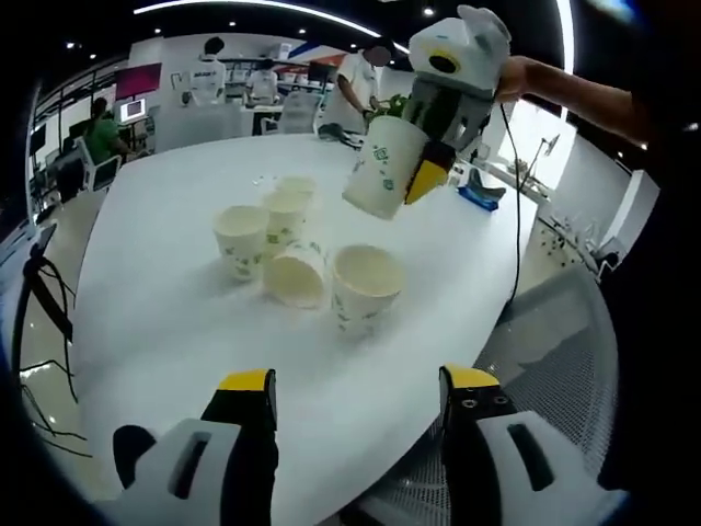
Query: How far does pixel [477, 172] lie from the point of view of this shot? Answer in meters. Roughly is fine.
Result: 0.82
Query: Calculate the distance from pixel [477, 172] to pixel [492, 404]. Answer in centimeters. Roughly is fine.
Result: 97
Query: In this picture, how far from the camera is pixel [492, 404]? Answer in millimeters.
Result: 68
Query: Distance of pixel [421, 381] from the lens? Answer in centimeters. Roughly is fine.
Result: 23
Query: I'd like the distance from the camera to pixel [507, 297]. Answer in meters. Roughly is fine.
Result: 0.39
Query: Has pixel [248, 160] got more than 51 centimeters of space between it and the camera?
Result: yes
